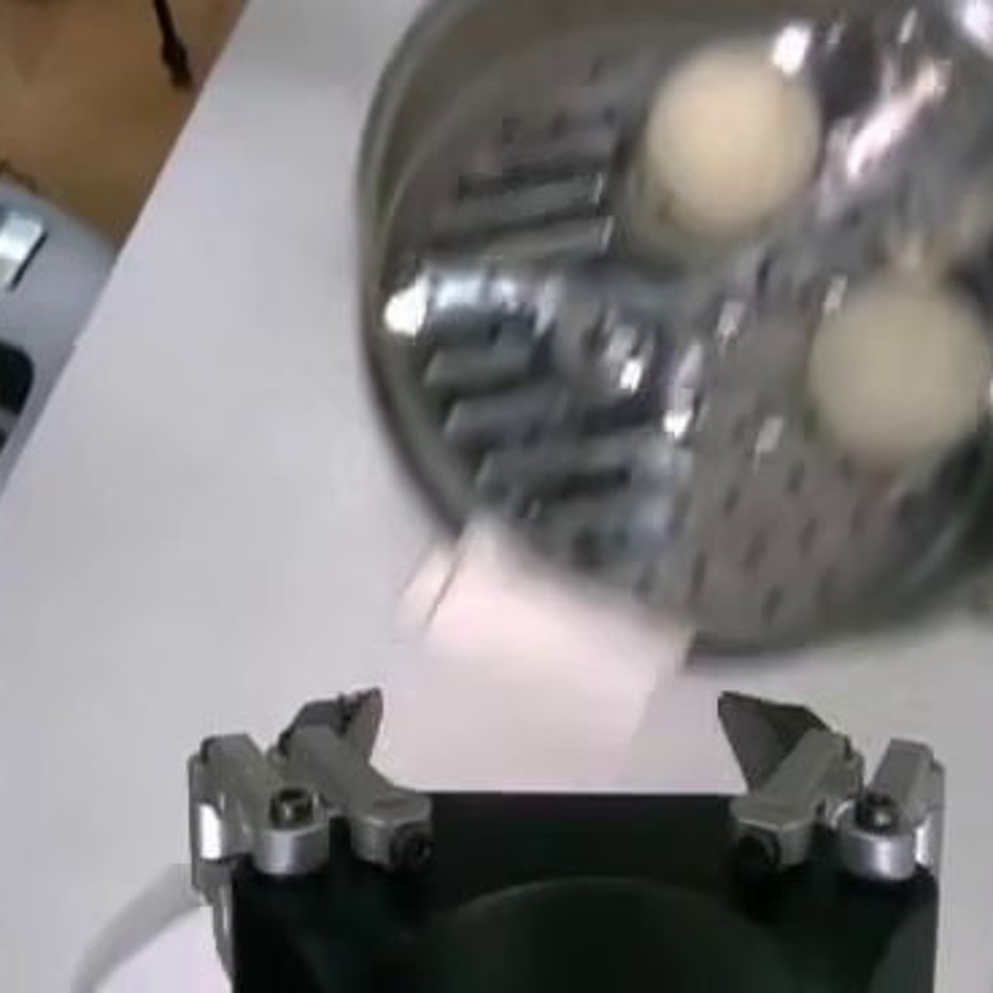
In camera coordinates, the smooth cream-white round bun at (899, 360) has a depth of 0.344m.
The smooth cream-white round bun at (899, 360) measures 0.073m across.
